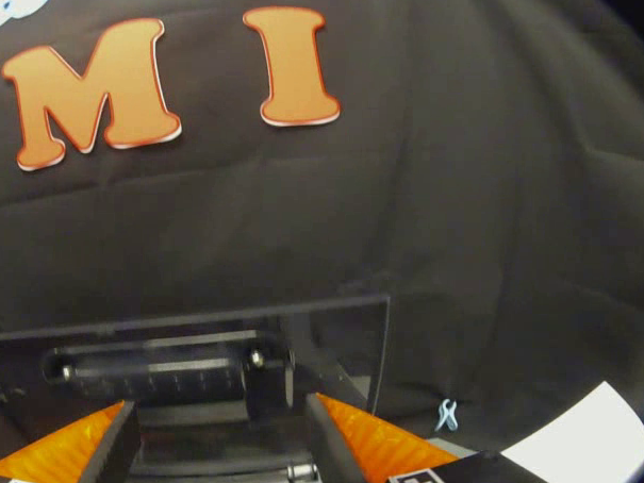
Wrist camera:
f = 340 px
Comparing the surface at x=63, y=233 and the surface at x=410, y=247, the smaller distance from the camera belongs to the surface at x=63, y=233.
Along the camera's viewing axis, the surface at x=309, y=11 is 59.3 cm out.
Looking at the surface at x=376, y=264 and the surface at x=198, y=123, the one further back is the surface at x=376, y=264.
